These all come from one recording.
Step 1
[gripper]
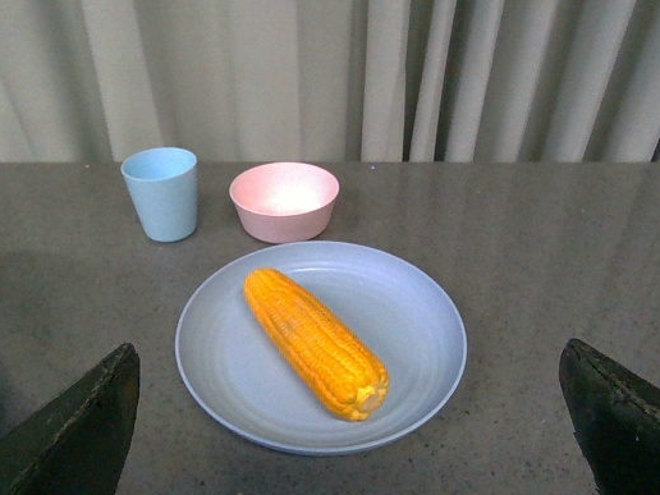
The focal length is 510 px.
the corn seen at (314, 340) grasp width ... 2 inches.
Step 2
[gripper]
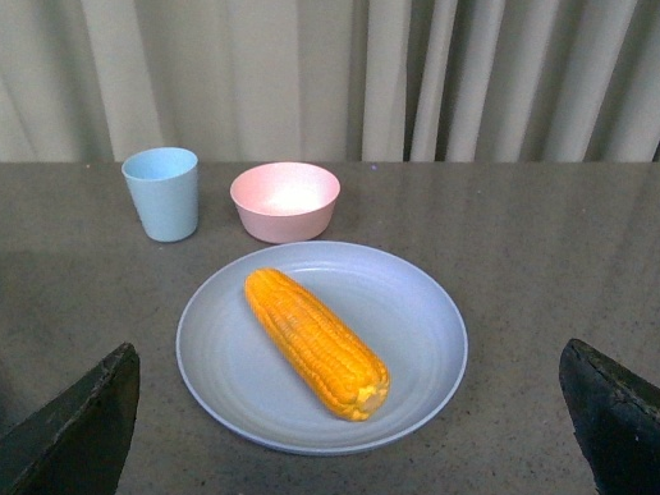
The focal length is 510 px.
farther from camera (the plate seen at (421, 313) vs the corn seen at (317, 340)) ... The plate.
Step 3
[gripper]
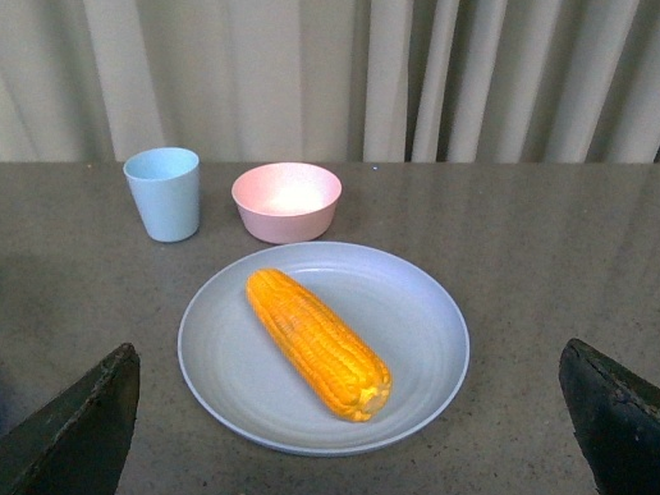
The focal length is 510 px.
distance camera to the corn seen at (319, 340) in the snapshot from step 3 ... 14 inches.
